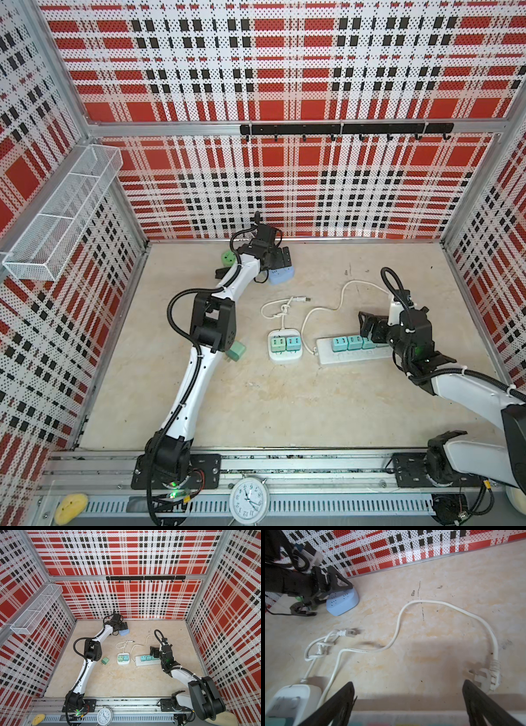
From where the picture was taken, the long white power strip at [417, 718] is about 143 mm away.
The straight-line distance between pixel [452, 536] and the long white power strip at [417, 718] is 493 mm.
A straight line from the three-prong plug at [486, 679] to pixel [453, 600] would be 173 mm long.
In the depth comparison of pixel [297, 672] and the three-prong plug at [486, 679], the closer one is the three-prong plug at [486, 679].
